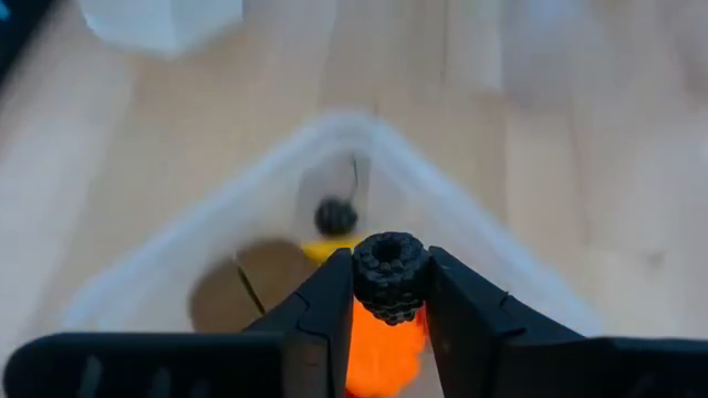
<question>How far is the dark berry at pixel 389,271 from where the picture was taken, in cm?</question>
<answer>It's roughly 9.2 cm from the lens.</answer>
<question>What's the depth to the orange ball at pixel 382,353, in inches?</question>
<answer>It's about 6.6 in away.</answer>
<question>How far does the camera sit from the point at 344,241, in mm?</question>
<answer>I'd estimate 213 mm.</answer>
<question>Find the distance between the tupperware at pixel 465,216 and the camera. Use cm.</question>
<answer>Somewhere near 22.4 cm.</answer>
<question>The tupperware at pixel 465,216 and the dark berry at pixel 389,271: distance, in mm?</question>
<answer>Around 145 mm, point to point.</answer>
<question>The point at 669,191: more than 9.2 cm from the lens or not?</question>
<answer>Yes</answer>
